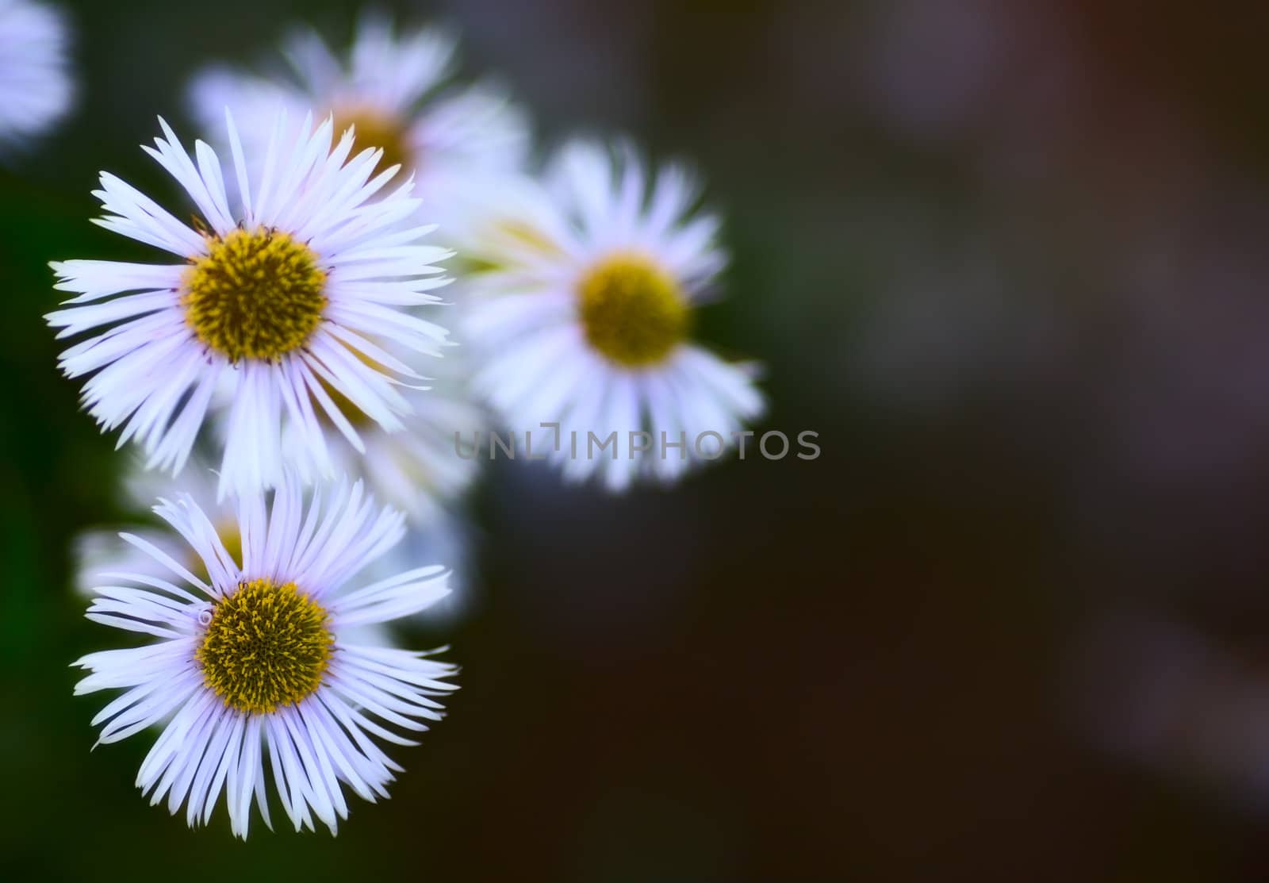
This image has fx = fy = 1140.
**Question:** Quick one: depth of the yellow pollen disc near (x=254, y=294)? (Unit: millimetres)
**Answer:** Roughly 63 mm.

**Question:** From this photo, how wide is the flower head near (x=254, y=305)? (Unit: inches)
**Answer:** Just about 0.8 in.

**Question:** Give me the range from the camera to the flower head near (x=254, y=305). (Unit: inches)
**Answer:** Somewhere near 2.5 in.

